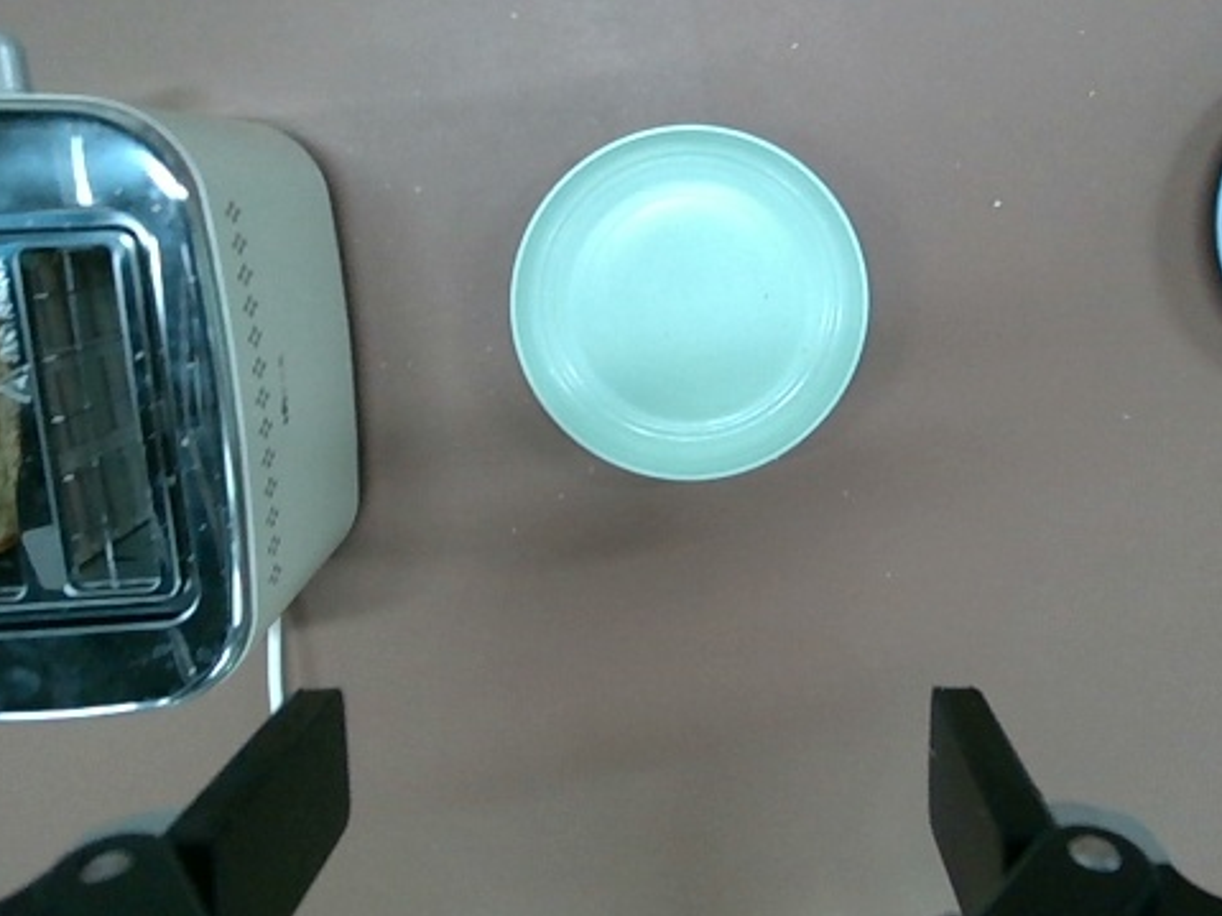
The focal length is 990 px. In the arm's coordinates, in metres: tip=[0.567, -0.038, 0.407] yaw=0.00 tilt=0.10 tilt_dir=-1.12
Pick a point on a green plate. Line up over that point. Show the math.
Green plate: pixel (687, 297)
Spot straight below the gripper: (653, 315)
Offset right in the image ≈ 0.020 m
Offset up in the image ≈ 0.010 m
Image right, in the arm's axes = (cos(yaw), sin(yaw)) = (cos(0.00), sin(0.00)) = (1.000, 0.000)
Image up, in the arm's axes = (-sin(yaw), cos(yaw)) = (0.000, 1.000)
Move = offset right × image right + offset up × image up = 0.020 × (1.000, 0.000) + 0.010 × (0.000, 1.000) = (0.020, 0.010) m
Goal = tip + move = (0.567, -0.038) + (0.020, 0.010) = (0.587, -0.028) m
Distance to move = √(0.020² + 0.010²) = 0.022 m
Lined up already (within 0.02 m)? 0.022 ≥ 0.02, so no
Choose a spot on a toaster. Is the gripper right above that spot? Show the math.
Toaster: pixel (149, 253)
Spot straight below the gripper: (653, 315)
Offset right in the image ≈ -0.191 m
Offset up in the image ≈ 0.058 m
Image right, in the arm's axes = (cos(yaw), sin(yaw)) = (cos(0.00), sin(0.00)) = (1.000, 0.000)
Image up, in the arm's axes = (-sin(yaw), cos(yaw)) = (0.000, 1.000)
Move = offset right × image right + offset up × image up = -0.191 × (1.000, 0.000) + 0.058 × (0.000, 1.000) = (-0.191, 0.058) m
Goal = tip + move = (0.567, -0.038) + (-0.191, 0.058) = (0.376, 0.020) m
Distance to move = √((-0.191)² + 0.058²) = 0.200 m
Lined up (within 0.02 m)? 0.200 ≥ 0.02, so no
